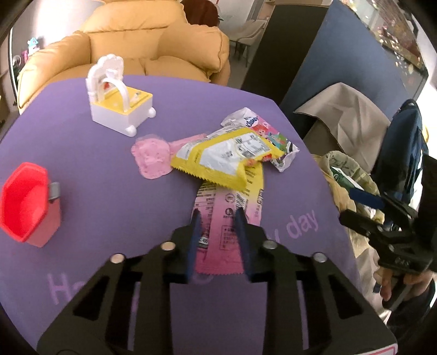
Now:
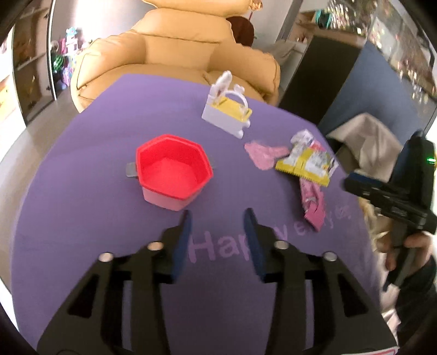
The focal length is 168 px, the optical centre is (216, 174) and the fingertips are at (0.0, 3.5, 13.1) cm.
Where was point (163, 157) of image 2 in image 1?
[34, 186]
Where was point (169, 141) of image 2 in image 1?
[27, 170]
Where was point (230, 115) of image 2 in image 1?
[113, 110]
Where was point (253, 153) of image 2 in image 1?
[141, 155]
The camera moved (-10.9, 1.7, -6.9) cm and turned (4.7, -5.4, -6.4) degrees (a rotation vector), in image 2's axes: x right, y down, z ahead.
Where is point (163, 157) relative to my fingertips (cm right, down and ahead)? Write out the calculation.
Same point in image 1: (34, 186)
Lens distortion: too large to triangulate
Depth: about 17.1 cm
Right of the camera: about -5.6 cm
Down from the camera: about -1.8 cm
Offset = (right, down, depth) - fingertips = (-5.6, -1.8, 17.1) - (0.0, 3.5, 13.1) = (-5.6, -5.3, 4.0) cm
Would the fingertips close on that exact spot? no
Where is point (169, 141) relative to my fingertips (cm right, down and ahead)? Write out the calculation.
Same point in image 1: (27, 170)
Lens distortion: too large to triangulate
Depth: about 15.7 cm
Right of the camera: about -4.6 cm
Down from the camera: about -3.2 cm
Offset = (right, down, depth) - fingertips = (-4.6, -3.2, 15.7) - (0.0, 3.5, 13.1) = (-4.6, -6.7, 2.6) cm
Would the fingertips close on that exact spot? no
